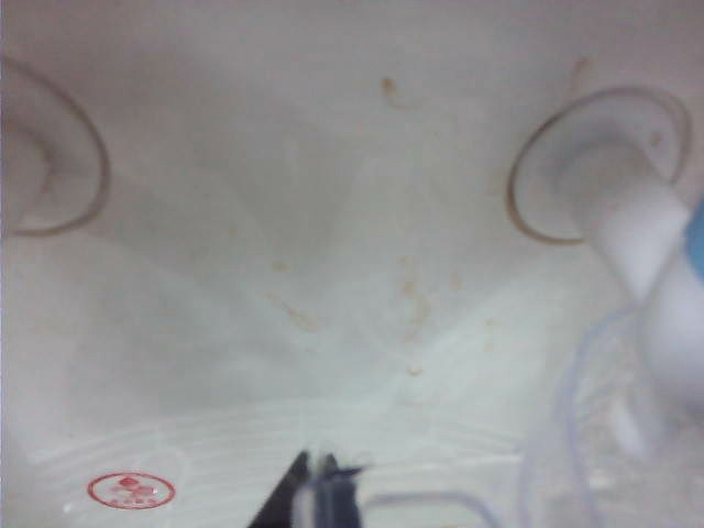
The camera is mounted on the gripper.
depth of the spot at pixel 535,435 - 157 millimetres
estimated depth of the spot at pixel 138,330 - 108 millimetres
depth at the spot at pixel 316,351 - 121 millimetres
spatial distance the spot at pixel 502,311 to the spot at pixel 316,351 - 46 millimetres
